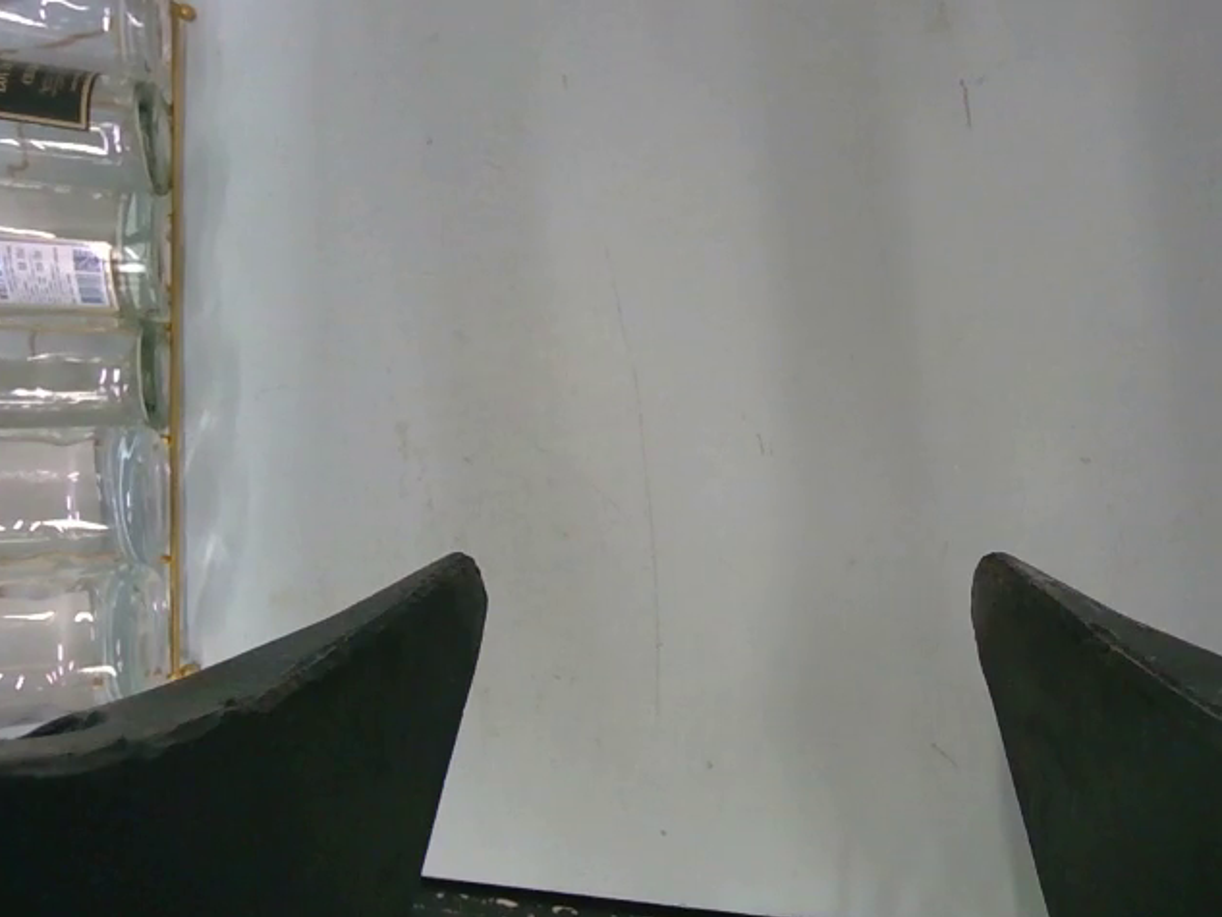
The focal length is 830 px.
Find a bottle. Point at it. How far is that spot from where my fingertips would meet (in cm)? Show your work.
Where the fingertips would meet: pixel (723, 565), depth: about 14.9 cm
Bottle: pixel (12, 250), depth: about 51.3 cm
Ahead = object depth - fingertip depth = 51.3 - 14.9 = 36.4 cm
Right of the fingertips: about -44.6 cm
Down from the fingertips: about -15.2 cm
Distance = sqrt(ahead^2 + right^2 + down^2) = sqrt(36.4^2 + (-44.6)^2 + (-15.2)^2) = 59.5 cm
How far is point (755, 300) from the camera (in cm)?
43.2
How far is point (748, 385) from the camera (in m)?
0.43
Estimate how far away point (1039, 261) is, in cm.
37.9
